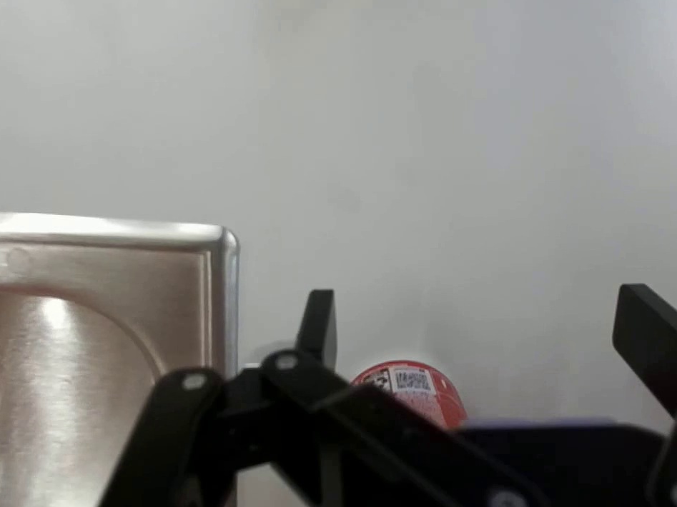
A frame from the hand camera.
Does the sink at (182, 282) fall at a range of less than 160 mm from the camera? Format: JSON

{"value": false}

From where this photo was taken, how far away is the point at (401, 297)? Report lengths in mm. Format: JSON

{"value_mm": 226}

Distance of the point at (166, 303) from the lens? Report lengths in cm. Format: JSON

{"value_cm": 21.8}

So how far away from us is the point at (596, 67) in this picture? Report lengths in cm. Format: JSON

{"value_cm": 21.0}

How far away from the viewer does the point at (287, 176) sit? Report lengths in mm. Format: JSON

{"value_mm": 221}

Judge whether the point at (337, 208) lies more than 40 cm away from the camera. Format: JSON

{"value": false}

